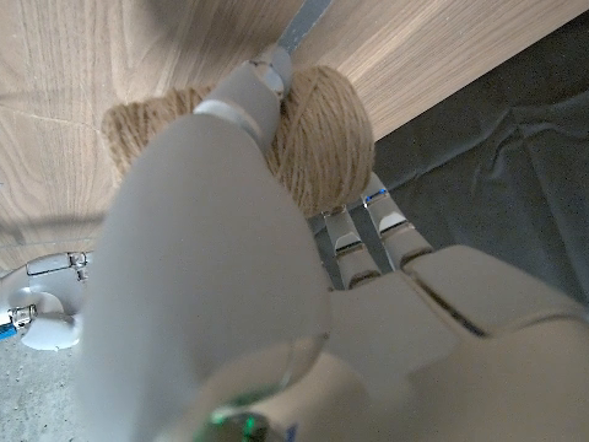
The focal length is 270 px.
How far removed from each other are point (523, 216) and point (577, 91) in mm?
122

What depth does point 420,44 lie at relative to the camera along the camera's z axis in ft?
0.87

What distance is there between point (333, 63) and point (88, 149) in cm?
25.9

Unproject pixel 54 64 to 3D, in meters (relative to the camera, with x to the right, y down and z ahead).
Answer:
(-0.164, -0.098, 0.182)

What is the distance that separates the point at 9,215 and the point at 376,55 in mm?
503

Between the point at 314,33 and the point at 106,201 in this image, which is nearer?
the point at 314,33

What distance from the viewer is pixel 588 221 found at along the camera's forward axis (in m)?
0.28

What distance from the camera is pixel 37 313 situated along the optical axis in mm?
340

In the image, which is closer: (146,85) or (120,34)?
(120,34)

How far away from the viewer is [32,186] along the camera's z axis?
314mm

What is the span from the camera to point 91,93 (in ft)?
0.70

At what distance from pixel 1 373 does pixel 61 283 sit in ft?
1.47

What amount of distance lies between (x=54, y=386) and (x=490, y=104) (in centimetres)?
98.4

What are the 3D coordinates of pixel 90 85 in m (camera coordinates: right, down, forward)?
(-0.157, -0.095, 0.206)

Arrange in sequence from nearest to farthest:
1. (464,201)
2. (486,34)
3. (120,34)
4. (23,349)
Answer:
(120,34)
(486,34)
(464,201)
(23,349)

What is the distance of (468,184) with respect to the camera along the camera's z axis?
36.0 cm

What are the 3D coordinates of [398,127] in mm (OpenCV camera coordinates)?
(158, -132, 428)

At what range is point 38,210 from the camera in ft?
1.23

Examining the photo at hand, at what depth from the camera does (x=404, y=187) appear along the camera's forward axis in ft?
1.39

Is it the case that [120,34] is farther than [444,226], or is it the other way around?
[444,226]

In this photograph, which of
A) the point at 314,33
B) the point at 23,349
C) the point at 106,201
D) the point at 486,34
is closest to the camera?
the point at 314,33

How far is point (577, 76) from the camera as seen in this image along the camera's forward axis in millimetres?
289

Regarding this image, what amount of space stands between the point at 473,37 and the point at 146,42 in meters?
0.30
